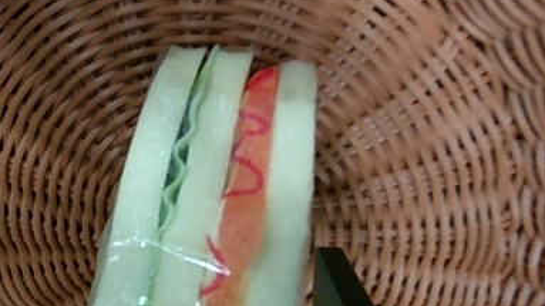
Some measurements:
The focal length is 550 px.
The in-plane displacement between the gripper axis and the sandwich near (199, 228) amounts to 1.3 cm right and 1.8 cm up.
